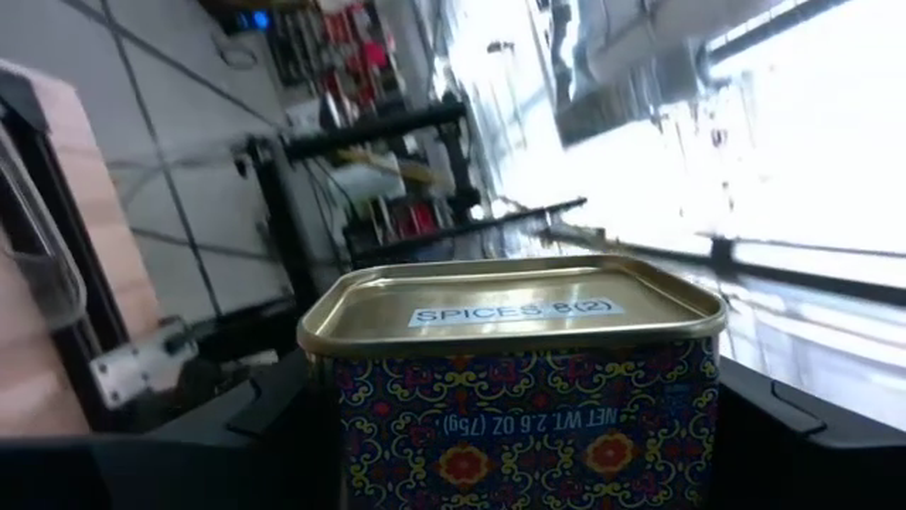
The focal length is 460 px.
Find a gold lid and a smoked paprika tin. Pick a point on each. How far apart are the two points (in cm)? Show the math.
Gold lid: pixel (445, 309), depth ≈ 8.3 cm
Smoked paprika tin: pixel (517, 370), depth ≈ 6.6 cm
Offset in the image plane ≈ 1.3 cm
Depth offset = 8.3 - 6.6 = 1.7 cm
Distance = √(offset in the image plane² + depth offset²) = √(1.3² + 1.7²) = 2.1 cm
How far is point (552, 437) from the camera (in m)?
0.067
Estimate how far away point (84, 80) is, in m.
2.068
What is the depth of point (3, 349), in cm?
38.3
